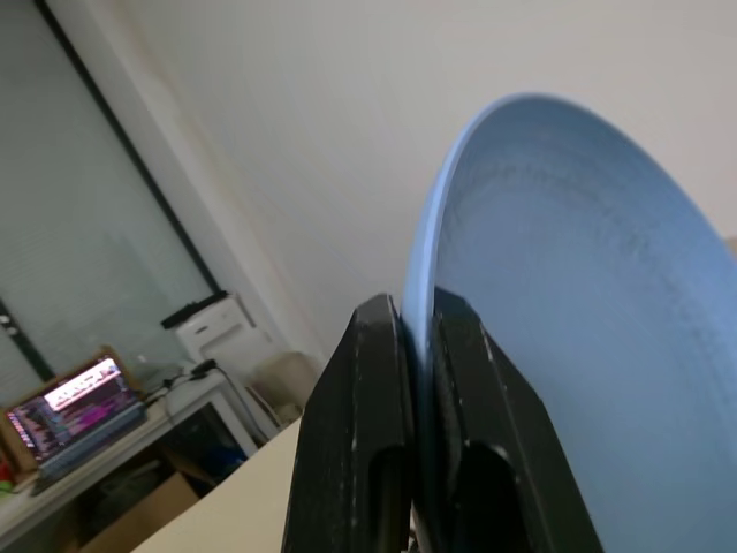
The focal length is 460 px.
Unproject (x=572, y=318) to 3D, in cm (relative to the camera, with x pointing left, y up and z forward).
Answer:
(-7.3, -1.5, 15.7)

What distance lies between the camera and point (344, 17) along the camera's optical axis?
0.82 meters

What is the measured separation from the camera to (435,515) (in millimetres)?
67

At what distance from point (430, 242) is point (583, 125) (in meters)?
0.12

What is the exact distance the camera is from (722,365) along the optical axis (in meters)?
0.18

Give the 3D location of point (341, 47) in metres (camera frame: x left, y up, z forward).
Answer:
(0.040, 0.431, 0.850)

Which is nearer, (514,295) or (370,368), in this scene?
(370,368)

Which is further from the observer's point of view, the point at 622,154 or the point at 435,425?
the point at 622,154

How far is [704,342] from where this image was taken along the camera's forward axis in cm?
18.7

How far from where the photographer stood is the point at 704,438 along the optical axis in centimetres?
16.4

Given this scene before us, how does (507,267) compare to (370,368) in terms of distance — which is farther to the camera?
(507,267)

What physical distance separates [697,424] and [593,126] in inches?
4.64

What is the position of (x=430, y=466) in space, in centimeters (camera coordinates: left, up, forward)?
(-1.0, -2.9, 6.9)

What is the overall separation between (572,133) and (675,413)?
0.361ft

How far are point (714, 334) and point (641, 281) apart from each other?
0.04m

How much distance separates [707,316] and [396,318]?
0.18 meters

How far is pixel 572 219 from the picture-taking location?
168 millimetres

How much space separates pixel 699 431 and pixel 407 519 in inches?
6.24

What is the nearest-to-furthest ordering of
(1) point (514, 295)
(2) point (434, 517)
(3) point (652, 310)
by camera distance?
(2) point (434, 517) → (1) point (514, 295) → (3) point (652, 310)

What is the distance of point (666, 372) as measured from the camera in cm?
17.5

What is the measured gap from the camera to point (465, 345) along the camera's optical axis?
2.84 inches

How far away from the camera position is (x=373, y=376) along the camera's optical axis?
67 millimetres

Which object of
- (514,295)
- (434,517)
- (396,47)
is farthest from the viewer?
(396,47)
